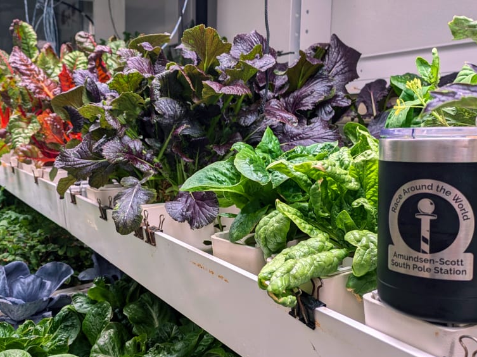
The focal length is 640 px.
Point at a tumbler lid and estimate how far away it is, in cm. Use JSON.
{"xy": [449, 132], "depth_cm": 41.8}
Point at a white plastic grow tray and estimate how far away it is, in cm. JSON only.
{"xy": [263, 319], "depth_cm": 58.0}
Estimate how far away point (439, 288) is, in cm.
42.3
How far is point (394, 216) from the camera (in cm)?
43.9
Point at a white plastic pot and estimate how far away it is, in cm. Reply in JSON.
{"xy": [442, 337], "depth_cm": 43.1}
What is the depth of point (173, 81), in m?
0.842
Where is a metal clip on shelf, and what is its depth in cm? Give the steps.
Position in the image: (308, 305)
Endpoints: (302, 323), (318, 278)
Apparent size = √((318 - 302)² + (323 - 278)²) = 48 px
Real size ≈ 3.8 cm
Depth = focal length · real size / apparent size = 640 · 3.8 / 48 = 50.7 cm
